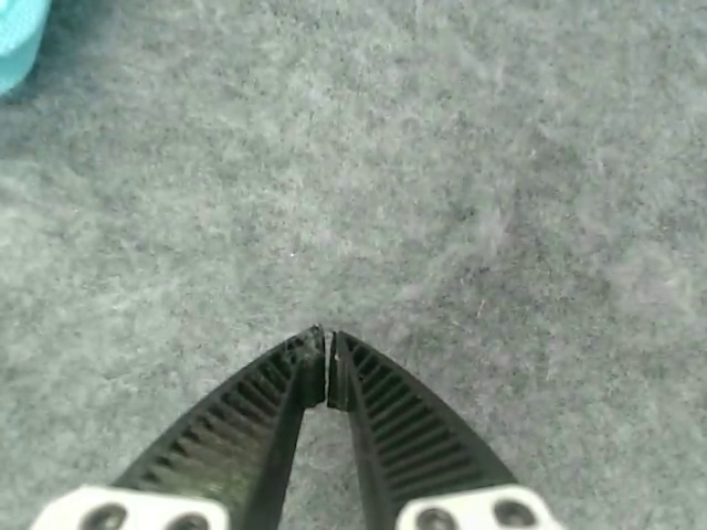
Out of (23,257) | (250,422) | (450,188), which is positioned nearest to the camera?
(250,422)

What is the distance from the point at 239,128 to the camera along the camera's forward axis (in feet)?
0.495

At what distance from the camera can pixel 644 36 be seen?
18.8cm

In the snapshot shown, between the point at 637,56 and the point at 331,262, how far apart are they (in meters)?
0.140

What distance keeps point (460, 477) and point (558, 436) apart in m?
0.087

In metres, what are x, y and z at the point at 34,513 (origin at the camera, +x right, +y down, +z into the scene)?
(-0.083, 0.063, 0.124)

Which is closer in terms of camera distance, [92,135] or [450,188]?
[92,135]

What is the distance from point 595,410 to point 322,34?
149mm

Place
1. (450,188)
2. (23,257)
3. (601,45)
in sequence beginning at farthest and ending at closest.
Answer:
(601,45) → (450,188) → (23,257)

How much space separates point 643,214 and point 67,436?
19.0 cm

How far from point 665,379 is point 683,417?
0.045ft

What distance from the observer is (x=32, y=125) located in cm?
13.9

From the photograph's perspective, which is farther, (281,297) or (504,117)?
(504,117)

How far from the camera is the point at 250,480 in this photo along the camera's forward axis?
0.079 meters

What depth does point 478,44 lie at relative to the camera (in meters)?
0.173

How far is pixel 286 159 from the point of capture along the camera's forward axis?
6.01 inches

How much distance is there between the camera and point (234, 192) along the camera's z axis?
5.80 inches

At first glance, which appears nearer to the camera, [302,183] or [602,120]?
[302,183]

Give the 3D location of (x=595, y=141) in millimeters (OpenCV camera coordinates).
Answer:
(81, -43, 176)

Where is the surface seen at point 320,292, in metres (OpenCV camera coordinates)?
(-0.013, 0.008, 0.147)

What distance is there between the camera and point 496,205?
0.537 ft

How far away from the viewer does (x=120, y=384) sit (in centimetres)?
13.3

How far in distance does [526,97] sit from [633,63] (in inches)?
1.89
